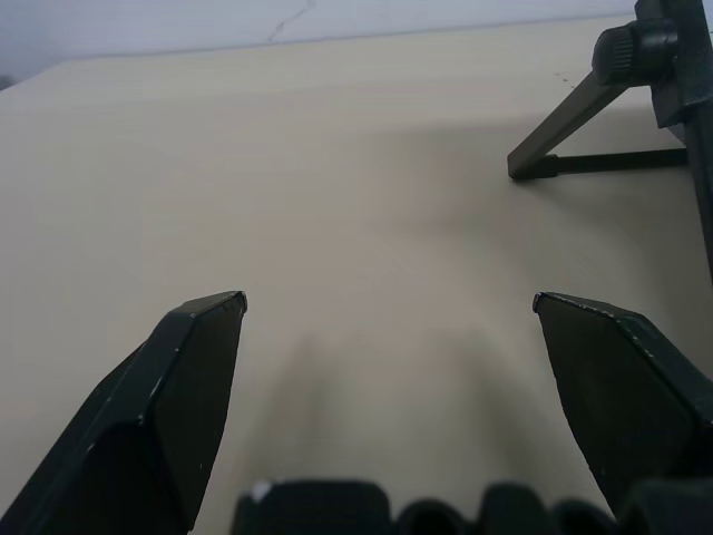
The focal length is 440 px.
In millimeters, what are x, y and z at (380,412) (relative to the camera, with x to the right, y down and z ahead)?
(7, 40, 120)

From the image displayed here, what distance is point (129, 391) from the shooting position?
0.200ft

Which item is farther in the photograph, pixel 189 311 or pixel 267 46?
pixel 267 46

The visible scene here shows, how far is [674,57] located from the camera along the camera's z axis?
114 millimetres

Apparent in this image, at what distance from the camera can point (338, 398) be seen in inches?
4.92

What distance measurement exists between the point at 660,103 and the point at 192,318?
0.14 meters

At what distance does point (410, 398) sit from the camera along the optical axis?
0.12m

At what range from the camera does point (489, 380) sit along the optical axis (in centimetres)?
12.1

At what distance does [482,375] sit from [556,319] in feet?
0.12

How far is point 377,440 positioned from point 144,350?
69 millimetres

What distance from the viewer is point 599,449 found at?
0.08 meters

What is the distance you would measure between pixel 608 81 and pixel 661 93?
15mm

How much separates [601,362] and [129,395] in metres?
0.08

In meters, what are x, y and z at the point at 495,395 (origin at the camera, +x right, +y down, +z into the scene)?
(0.037, 0.034, 0.118)

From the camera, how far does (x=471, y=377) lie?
12.4 cm

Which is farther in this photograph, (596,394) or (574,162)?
(574,162)

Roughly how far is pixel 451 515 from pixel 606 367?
0.123 feet

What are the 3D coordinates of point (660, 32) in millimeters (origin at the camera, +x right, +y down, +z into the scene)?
(80, -62, 114)

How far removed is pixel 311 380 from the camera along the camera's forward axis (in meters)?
0.13

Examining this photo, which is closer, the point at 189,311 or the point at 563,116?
the point at 189,311

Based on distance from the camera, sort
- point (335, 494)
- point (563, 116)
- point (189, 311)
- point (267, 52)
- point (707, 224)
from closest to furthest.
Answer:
point (335, 494)
point (189, 311)
point (707, 224)
point (563, 116)
point (267, 52)

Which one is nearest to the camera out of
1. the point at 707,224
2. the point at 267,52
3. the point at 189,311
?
the point at 189,311

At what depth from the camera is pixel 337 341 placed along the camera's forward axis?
0.14 meters
